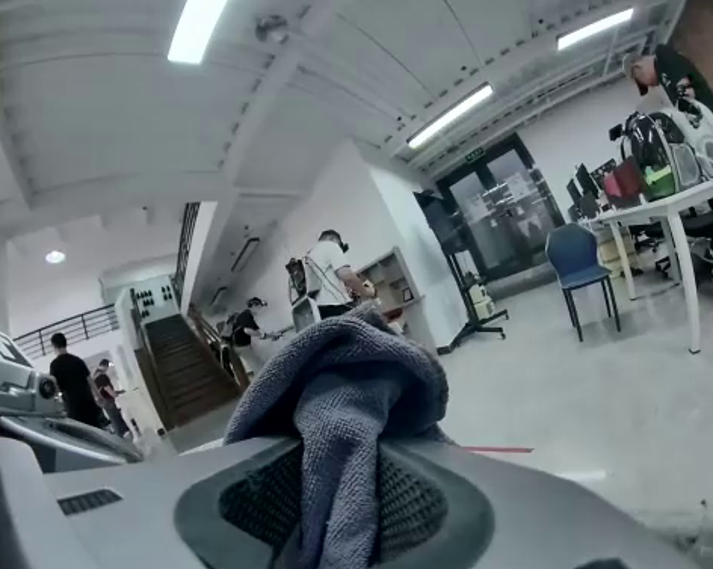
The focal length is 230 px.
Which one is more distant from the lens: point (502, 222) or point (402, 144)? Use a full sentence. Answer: Of point (502, 222) and point (402, 144), the one farther from the camera is point (502, 222).
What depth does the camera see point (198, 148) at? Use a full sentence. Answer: In camera coordinates, point (198, 148) has a depth of 1.95 meters.
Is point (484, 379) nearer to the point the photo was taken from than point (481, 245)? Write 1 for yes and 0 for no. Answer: 1
